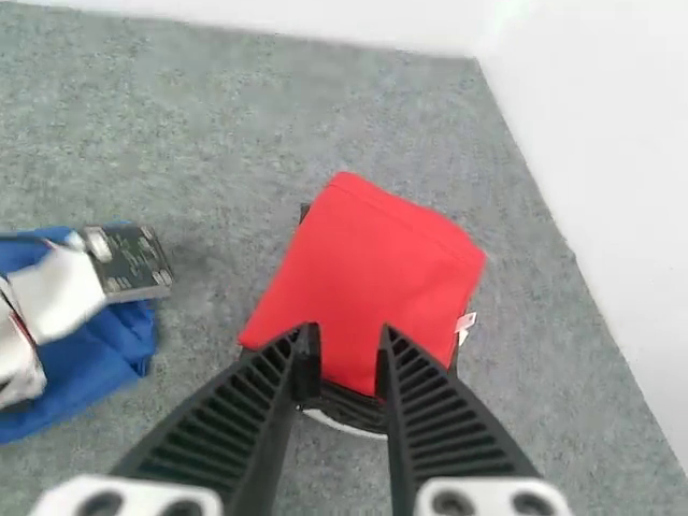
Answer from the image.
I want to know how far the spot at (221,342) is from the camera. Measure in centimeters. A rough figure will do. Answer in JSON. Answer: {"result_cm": 35}
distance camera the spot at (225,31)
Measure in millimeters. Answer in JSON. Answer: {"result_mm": 513}
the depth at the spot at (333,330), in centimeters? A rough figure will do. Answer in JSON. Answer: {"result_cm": 33}
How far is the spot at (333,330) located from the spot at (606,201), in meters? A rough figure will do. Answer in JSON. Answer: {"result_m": 0.33}
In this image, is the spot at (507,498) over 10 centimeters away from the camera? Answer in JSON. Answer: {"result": false}
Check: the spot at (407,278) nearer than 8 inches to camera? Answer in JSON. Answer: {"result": false}
